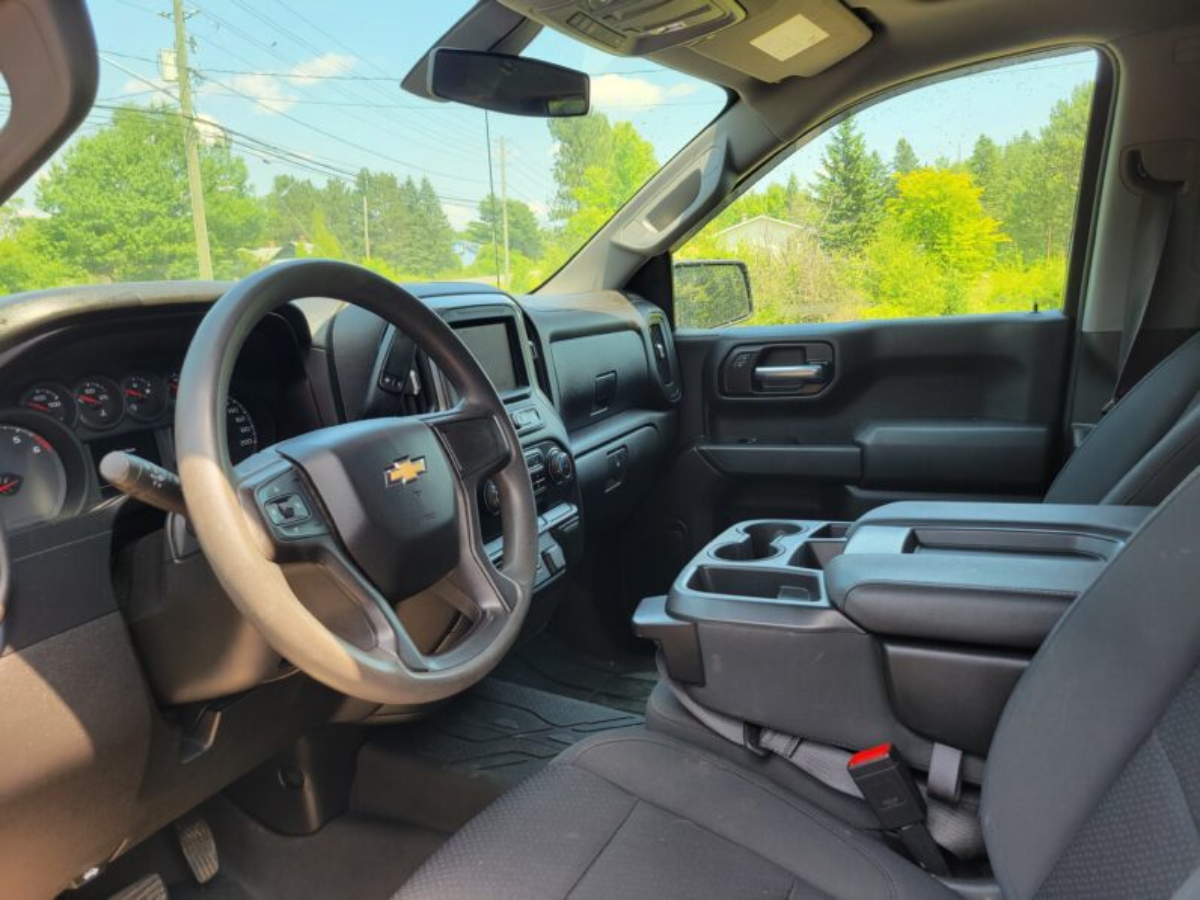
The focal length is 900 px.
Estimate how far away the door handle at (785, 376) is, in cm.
182.2
